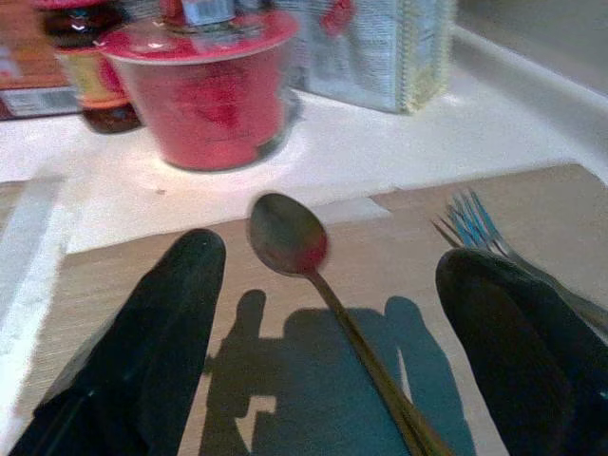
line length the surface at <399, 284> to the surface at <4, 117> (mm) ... 386
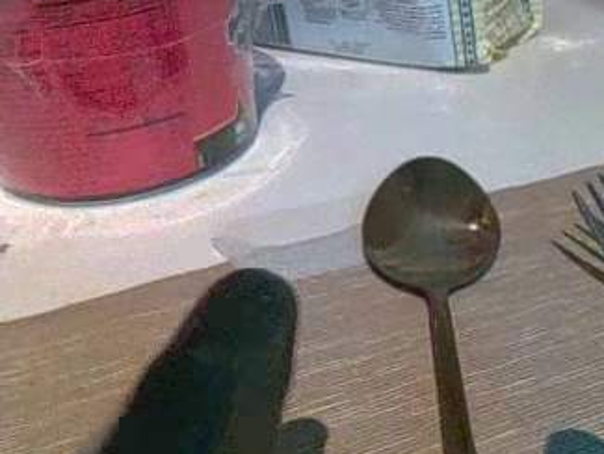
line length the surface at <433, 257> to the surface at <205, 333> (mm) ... 138
